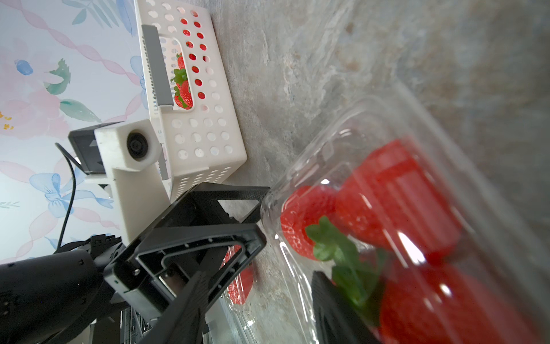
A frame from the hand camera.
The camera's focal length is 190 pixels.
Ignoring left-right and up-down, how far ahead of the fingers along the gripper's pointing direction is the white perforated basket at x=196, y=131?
12.8 cm
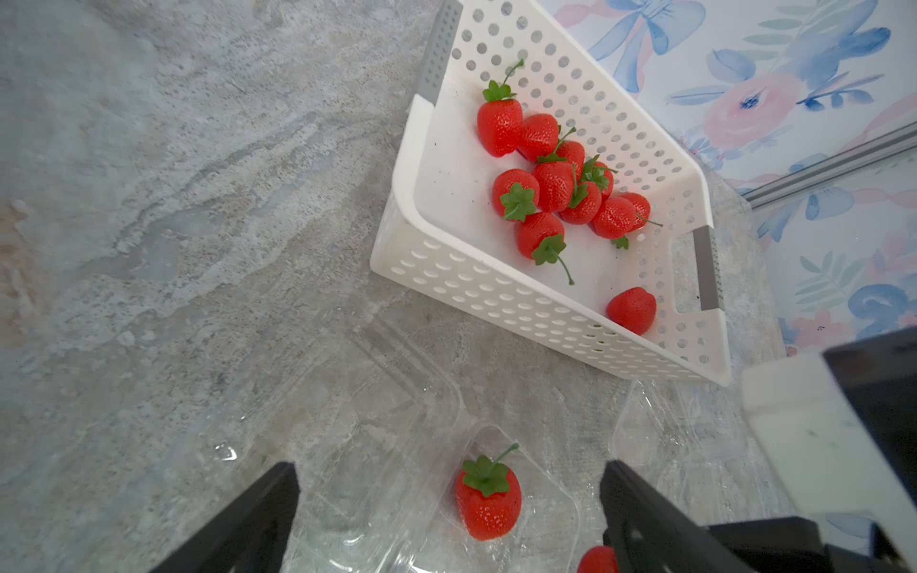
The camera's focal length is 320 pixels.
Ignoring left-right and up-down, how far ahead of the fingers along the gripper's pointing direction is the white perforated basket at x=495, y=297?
10.7 cm
